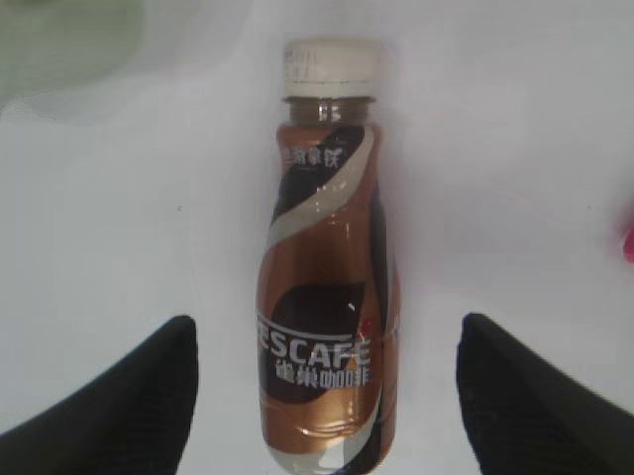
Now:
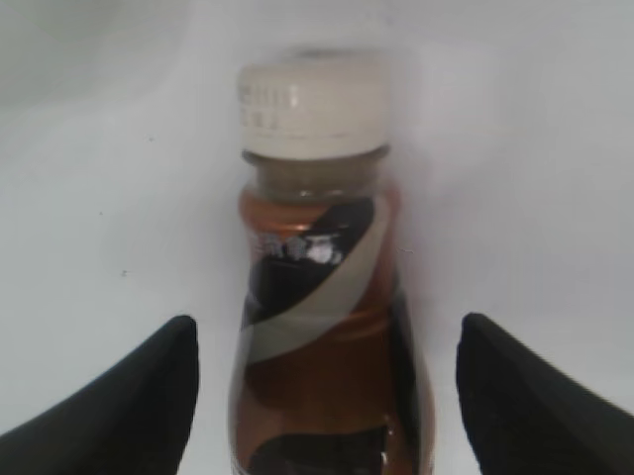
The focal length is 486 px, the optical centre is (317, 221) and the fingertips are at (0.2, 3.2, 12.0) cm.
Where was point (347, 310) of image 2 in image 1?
[344, 201]
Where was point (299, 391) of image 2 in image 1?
[308, 255]
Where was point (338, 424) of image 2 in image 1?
[332, 277]
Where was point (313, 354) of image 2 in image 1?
[319, 230]
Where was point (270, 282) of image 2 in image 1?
[295, 183]
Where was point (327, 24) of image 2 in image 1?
[340, 22]
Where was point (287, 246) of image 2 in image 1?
[308, 155]
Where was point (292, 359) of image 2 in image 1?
[305, 234]
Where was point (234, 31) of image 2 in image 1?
[277, 25]
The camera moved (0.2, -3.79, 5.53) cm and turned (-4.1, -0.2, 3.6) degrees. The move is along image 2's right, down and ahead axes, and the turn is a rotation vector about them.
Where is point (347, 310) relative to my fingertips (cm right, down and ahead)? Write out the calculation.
Same point in image 1: (344, 201)
Lens distortion: small
With the camera's turn undone = (344, 201) rotated by (4.1, 0.2, -3.6) degrees = (343, 164)
Parallax in y = 164 − 310 = -146 px
Pixels from centre = 164 − 221 = -57 px
Depth = (focal length × move down − pixels from centre × move ahead) ÷ parallax = (486 × (-3.79) − (-57) × 5.53) ÷ (-146) = (-1841.94 − (-315.21)) ÷ (-146) = -1526.73 ÷ (-146) = 10.5 cm
Right of the camera = (x − centre x) × depth ÷ focal length = (347 − 317) × 10.5 ÷ 486 = 0.6 cm
Down from the camera = (y − centre y) × depth ÷ focal length = (310 − 221) × 10.5 ÷ 486 = 1.9 cm
From the fingertips = (right, down, depth) − fingertips = (0.6, 1.9, 10.5) − (0.2, 3.2, 12.0) = (0.4, -1.3, -1.5) cm
Would closing now pinch that exact spot? maybe
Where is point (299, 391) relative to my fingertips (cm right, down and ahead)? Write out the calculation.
Same point in image 1: (308, 255)
Lens distortion: small
With the camera's turn undone = (308, 255) rotated by (4.1, 0.2, -3.6) degrees = (311, 221)
Parallax in y = 221 − 391 = -170 px
Pixels from centre = 221 − 221 = 0 px
Depth = (focal length × move down − pixels from centre × move ahead) ÷ parallax = (486 × (-3.79) − 0 × 5.53) ÷ (-170) = (-1841.94 − 0) ÷ (-170) = -1841.94 ÷ (-170) = 10.8 cm
Right of the camera = (x − centre x) × depth ÷ focal length = (299 − 317) × 10.8 ÷ 486 = -0.4 cm
Down from the camera = (y − centre y) × depth ÷ focal length = (391 − 221) × 10.8 ÷ 486 = 3.8 cm
From the fingertips = (right, down, depth) − fingertips = (-0.4, 3.8, 10.8) − (0.2, 3.2, 12.0) = (-0.6, 0.6, -1.2) cm
Would closing now pinch that exact spot? yes
